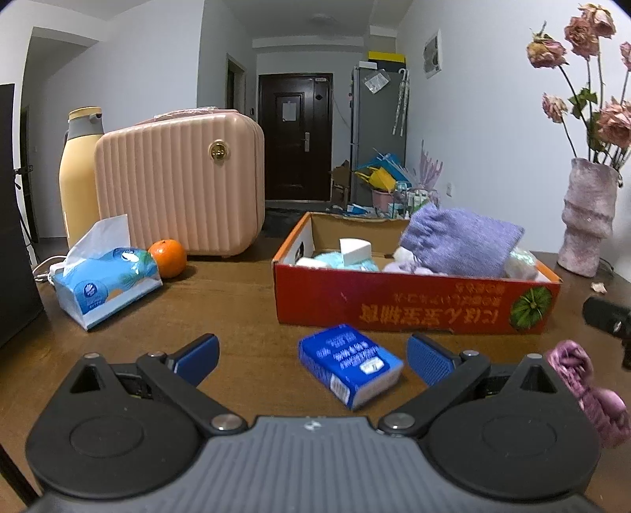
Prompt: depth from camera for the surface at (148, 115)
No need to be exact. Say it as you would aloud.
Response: two hundred twenty-three centimetres

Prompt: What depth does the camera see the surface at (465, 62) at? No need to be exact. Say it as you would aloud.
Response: one hundred twenty-four centimetres

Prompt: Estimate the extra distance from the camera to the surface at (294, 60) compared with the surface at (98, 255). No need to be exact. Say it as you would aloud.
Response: three hundred fifty-two centimetres

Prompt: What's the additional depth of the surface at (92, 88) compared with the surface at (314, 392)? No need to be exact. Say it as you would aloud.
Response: one hundred eighty-four centimetres

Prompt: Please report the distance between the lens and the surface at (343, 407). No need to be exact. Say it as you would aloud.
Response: twenty centimetres

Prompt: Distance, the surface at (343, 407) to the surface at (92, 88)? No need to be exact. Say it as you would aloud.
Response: three hundred sixty-three centimetres

